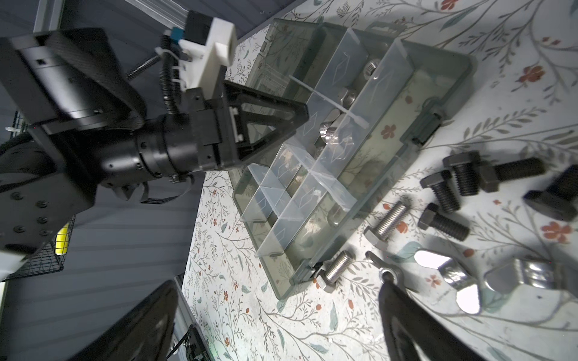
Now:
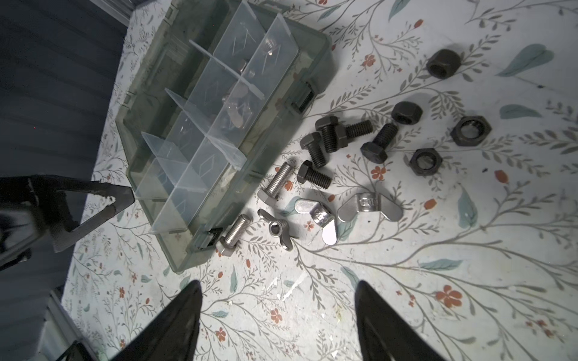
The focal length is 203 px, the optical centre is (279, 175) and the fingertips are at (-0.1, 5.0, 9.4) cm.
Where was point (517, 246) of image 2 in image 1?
out of view
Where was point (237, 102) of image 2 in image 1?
[338, 133]
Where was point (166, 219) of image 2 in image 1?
[268, 245]
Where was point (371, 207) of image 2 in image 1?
[549, 282]
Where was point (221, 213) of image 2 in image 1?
[325, 250]
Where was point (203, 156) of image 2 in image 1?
[305, 190]
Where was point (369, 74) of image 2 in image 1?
[534, 92]
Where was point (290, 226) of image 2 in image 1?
[405, 276]
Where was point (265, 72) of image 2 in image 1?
[374, 101]
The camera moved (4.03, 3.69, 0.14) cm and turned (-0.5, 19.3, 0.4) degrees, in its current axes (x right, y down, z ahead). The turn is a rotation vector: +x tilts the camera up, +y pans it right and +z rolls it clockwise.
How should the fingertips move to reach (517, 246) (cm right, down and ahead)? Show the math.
Match in image 1: out of view, so can't triangulate
Estimated depth: about 14.7 cm
Right of the camera: about 17.4 cm
Down from the camera: about 4.8 cm
Offset = (right, down, depth) - fingertips = (17.4, 4.8, 14.7) - (-0.1, 5.0, 9.4) = (17.5, -0.2, 5.3) cm
If I closed now, would that point be between the fingertips? no
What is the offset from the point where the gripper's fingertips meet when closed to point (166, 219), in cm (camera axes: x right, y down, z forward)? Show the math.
Match in image 1: (268, 245)
Lens distortion: small
Without the rotation = (268, 245) rotated by (0.5, -19.3, -0.4) degrees = (196, 249)
Parallax in x = 196 - 166 = 30 px
Pixels from centre = 196 - 279 = -83 px
Depth = (focal length * move right - pixels from centre * move ahead) / parallax = (203 * 4.03 - (-83) * 0.14) / 30 = (818.09 - (-11.62)) / 30 = 829.71 / 30 = 27.7 cm
Right of the camera: about -15.3 cm
Down from the camera: about 5.6 cm
Offset = (right, down, depth) - fingertips = (-15.3, 5.6, 27.7) - (-0.1, 5.0, 9.4) = (-15.2, 0.6, 18.3) cm
If I closed now, would that point be between the fingertips? no
